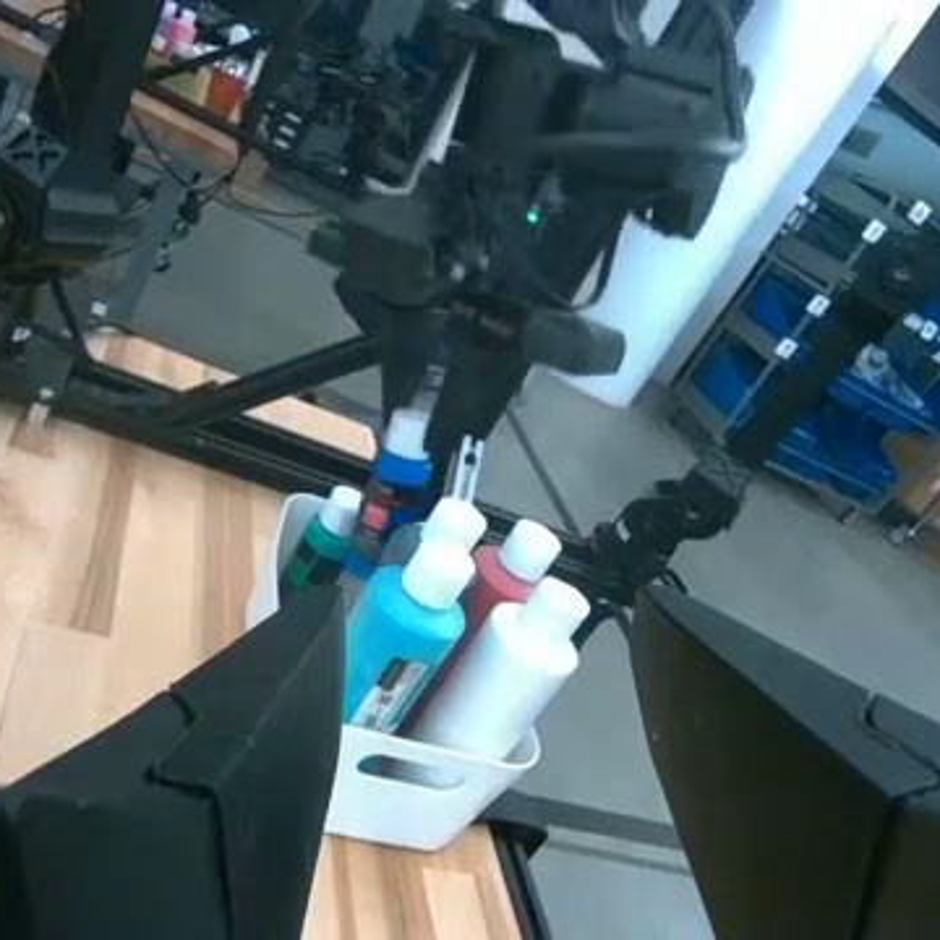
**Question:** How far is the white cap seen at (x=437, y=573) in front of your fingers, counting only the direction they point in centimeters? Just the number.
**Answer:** 24.8

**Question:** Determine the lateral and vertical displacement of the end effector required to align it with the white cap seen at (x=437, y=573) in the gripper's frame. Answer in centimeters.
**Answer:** left 0.7; down 11.5

